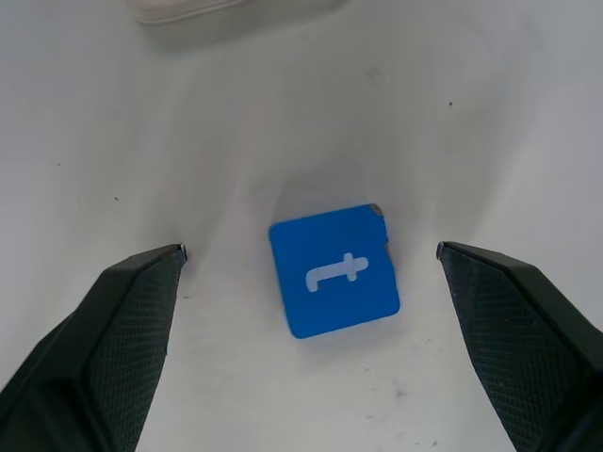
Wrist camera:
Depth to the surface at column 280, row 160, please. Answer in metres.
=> 0.111 m
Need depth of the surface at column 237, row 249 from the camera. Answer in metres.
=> 0.109 m
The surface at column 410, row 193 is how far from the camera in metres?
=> 0.116 m
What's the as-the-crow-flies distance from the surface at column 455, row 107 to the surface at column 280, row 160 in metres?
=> 0.059 m
